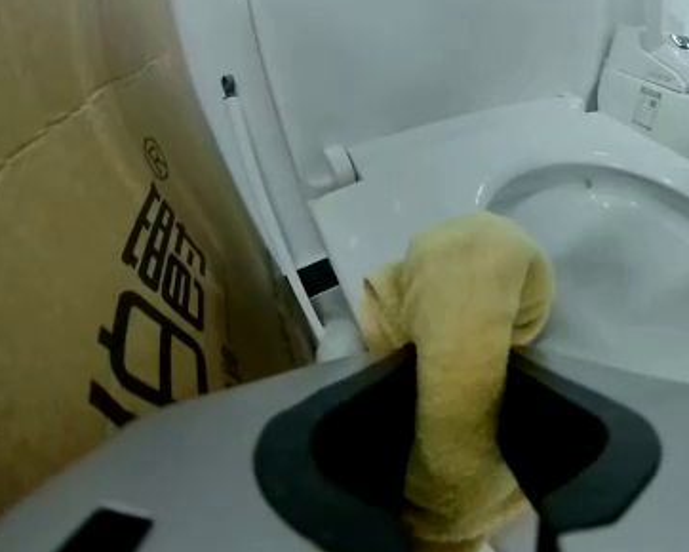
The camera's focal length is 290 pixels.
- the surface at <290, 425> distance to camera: 6.8 cm
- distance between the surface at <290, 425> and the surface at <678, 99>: 82.8 cm
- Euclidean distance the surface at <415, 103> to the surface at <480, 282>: 17.8 cm
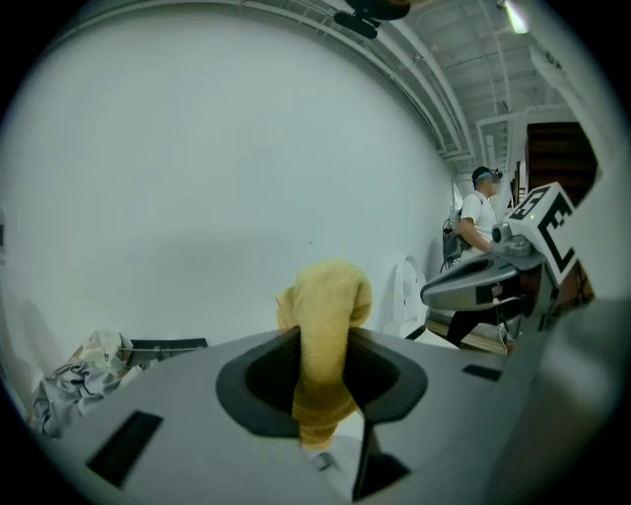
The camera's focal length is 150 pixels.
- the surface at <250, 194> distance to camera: 45.2 cm
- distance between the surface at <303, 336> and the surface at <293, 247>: 46.9 cm
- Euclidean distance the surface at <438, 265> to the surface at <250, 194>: 213.9 cm
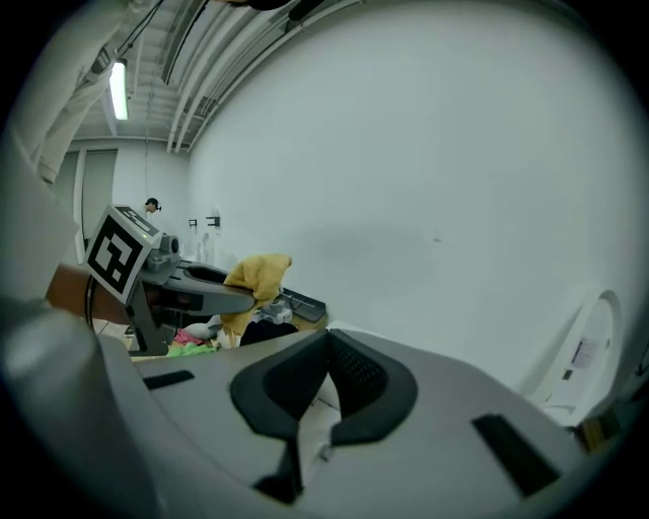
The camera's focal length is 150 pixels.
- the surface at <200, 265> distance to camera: 17.3 cm
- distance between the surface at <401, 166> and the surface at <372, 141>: 14.7 cm
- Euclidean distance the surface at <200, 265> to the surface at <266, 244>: 72.1 cm
